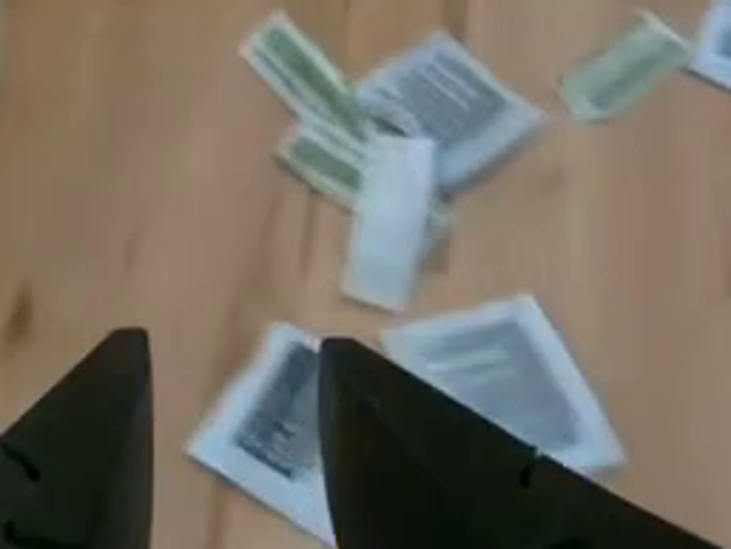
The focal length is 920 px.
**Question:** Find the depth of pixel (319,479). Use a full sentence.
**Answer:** The distance between the camera and pixel (319,479) comes out to 26.6cm.

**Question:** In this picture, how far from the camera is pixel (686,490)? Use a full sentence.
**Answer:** The distance between the camera and pixel (686,490) comes out to 29.2cm.

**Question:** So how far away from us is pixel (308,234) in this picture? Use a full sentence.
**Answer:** From where the picture was taken, pixel (308,234) is about 30.0cm away.

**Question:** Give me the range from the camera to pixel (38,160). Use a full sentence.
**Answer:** The range from the camera to pixel (38,160) is 29.0cm.

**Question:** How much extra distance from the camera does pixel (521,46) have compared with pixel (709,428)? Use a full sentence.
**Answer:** Along the viewing axis, pixel (521,46) lies beyond pixel (709,428) by 5.1cm.

